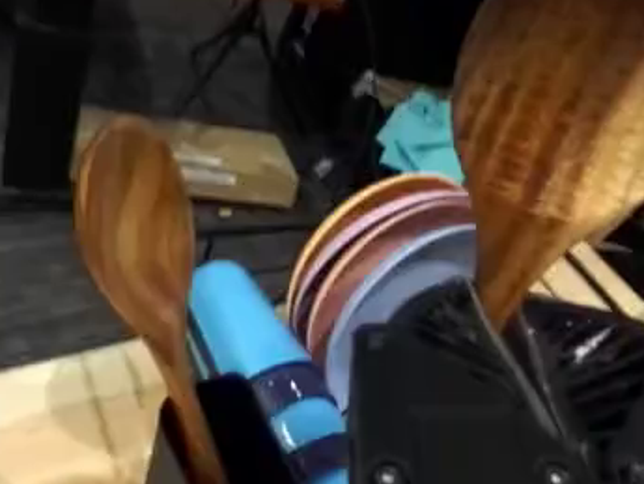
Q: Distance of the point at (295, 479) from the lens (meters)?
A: 0.37 meters
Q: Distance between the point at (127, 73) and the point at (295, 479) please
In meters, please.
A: 2.26 meters
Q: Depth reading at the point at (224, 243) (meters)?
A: 1.93 meters
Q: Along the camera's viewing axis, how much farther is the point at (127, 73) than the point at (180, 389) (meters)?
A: 2.04 meters
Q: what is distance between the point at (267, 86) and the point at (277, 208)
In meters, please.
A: 0.75 meters
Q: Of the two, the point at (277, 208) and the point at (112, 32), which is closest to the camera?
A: the point at (277, 208)
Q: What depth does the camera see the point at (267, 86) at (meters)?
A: 2.71 meters
